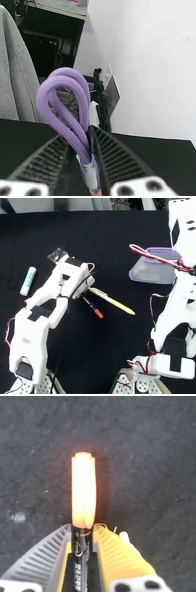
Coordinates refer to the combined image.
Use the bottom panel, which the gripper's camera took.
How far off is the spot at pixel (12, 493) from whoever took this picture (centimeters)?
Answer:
Approximately 15.1 centimeters.
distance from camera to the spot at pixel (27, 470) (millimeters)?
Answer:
The camera is 146 millimeters from the spot at pixel (27, 470).
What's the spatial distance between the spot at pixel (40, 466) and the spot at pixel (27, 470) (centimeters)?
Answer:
Estimated: 1.1 centimeters.
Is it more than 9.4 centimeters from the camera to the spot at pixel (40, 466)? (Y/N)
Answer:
Y
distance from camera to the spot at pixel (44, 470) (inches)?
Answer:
5.8 inches.
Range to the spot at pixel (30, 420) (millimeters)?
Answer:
Looks like 133 millimeters.
